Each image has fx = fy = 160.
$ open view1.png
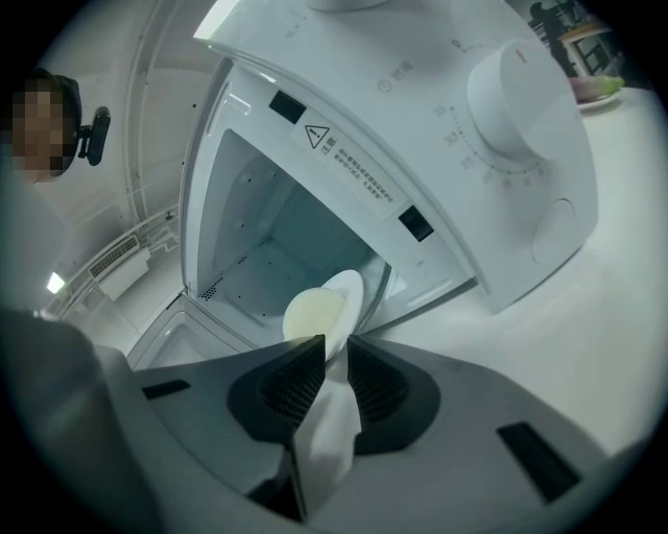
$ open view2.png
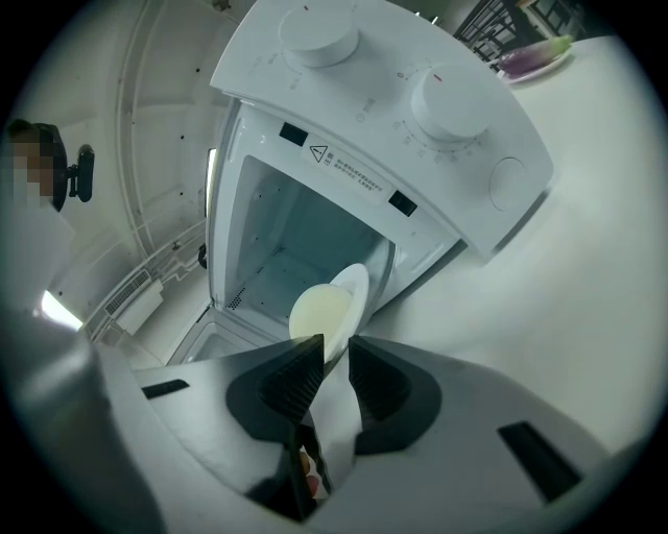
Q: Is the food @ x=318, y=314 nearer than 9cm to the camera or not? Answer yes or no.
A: No.
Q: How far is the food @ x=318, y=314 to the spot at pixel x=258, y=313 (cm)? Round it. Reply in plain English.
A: Best guess: 22cm.
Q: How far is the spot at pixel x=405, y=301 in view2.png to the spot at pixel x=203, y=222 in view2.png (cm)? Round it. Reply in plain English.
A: Just about 390cm.
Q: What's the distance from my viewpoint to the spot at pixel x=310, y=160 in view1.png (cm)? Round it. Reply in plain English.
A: I'd estimate 8cm.
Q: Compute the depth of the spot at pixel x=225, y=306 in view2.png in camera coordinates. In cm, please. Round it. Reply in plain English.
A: Depth: 26cm.
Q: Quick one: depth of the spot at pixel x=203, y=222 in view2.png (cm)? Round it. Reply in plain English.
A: The spot at pixel x=203, y=222 in view2.png sits about 270cm away.
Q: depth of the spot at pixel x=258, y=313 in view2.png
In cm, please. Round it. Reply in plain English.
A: Its depth is about 30cm.
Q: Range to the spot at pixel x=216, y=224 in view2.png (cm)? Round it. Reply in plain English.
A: The camera is 16cm from the spot at pixel x=216, y=224 in view2.png.
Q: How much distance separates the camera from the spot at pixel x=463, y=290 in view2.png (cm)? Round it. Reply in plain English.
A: That's 11cm.
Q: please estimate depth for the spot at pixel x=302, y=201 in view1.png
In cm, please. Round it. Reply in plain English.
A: I'd estimate 36cm.
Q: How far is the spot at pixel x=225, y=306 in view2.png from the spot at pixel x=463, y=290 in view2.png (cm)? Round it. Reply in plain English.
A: Around 37cm, point to point.
